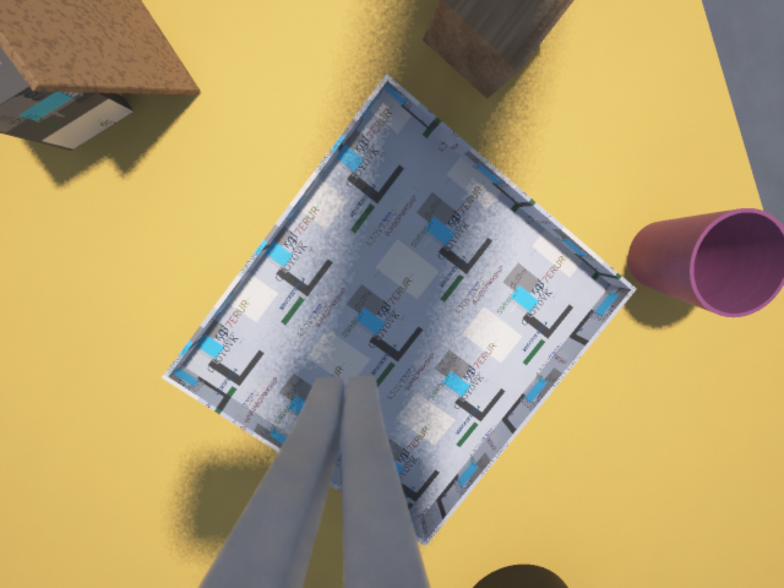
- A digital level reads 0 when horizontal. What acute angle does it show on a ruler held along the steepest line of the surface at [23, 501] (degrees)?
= 0
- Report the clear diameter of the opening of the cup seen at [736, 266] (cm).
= 5.3
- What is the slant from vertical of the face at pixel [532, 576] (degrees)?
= 6
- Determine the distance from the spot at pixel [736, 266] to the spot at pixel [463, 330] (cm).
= 16.3
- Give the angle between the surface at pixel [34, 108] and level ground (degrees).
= 90
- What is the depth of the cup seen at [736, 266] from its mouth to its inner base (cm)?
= 5.7
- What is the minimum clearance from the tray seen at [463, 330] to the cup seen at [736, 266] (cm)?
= 1.1
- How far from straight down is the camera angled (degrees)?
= 11
